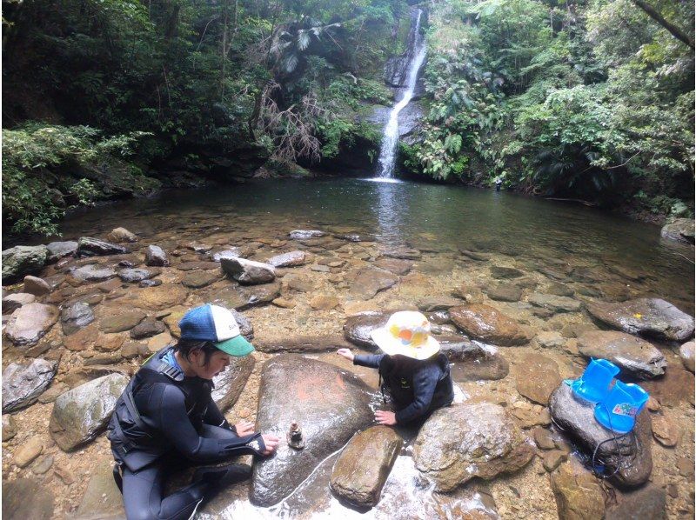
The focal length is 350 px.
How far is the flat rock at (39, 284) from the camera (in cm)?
432.0
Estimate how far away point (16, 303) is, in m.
3.982
